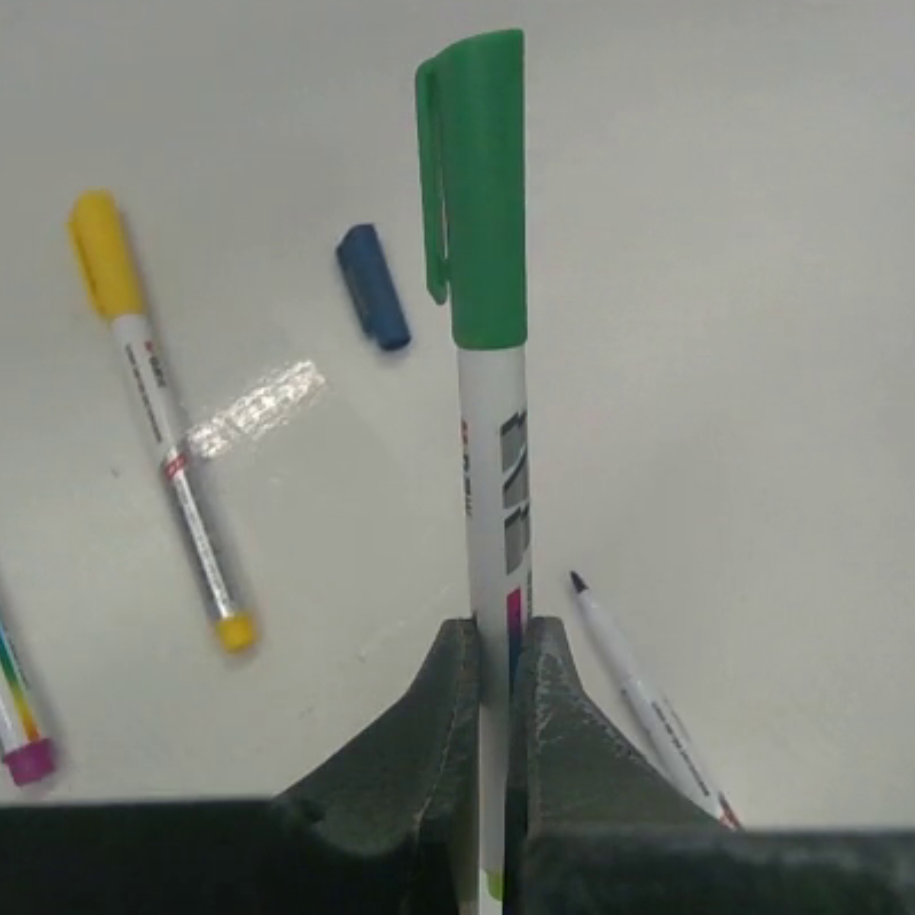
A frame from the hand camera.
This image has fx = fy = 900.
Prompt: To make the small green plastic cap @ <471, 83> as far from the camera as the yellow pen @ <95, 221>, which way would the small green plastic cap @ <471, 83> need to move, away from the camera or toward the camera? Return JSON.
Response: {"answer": "away from the camera"}

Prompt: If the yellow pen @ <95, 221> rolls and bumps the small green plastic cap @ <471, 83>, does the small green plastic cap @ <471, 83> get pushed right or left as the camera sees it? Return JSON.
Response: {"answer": "right"}

